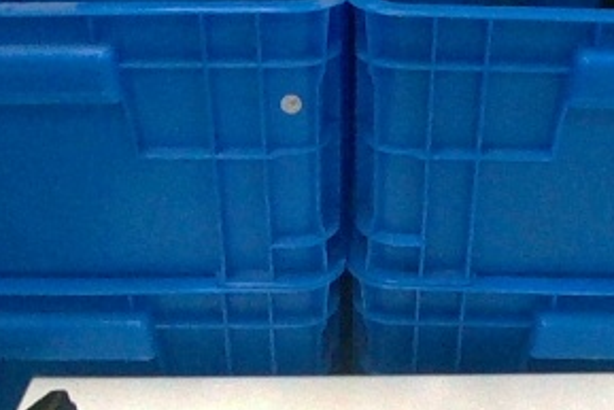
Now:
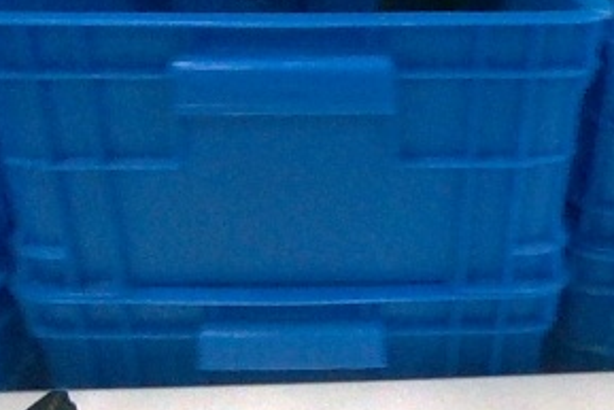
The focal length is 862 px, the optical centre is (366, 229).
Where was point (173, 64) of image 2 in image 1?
[578, 58]
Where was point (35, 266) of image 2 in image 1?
[382, 253]
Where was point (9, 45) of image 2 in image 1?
[416, 36]
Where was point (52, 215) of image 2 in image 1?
[412, 204]
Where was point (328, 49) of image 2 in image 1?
out of view
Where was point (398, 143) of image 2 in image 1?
out of view
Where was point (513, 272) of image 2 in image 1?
out of view
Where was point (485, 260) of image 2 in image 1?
out of view
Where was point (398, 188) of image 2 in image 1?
out of view
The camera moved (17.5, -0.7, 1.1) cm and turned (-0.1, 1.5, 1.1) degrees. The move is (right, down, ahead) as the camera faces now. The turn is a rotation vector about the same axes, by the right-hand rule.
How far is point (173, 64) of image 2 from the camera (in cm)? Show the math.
Match in image 1: (578, 58)
Lens distortion: small
Without the rotation = (578, 58) rotated by (0.1, -1.5, -1.1) degrees = (551, 54)
Shift in x = 551 − 173 = 378 px
Pixels from centre = 551 − 366 = 185 px
Depth = (focal length × move right − pixels from centre × move ahead) / shift = (862 × 17.5 − 185 × 1.1) / 378 = (15085 − 203.5) / 378 = 14881.5 / 378 = 39.4 cm
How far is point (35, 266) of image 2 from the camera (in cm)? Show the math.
Match in image 1: (382, 253)
Lens distortion: small
Without the rotation = (382, 253) rotated by (0.1, -1.5, -1.1) degrees = (360, 251)
Shift in x = 360 − 35 = 325 px
Pixels from centre = 360 − 366 = -6 px
Depth = (focal length × move right − pixels from centre × move ahead) / shift = (862 × 17.5 − (-6) × 1.1) / 325 = (15085 − (-6.6)) / 325 = 15091.6 / 325 = 46.4 cm
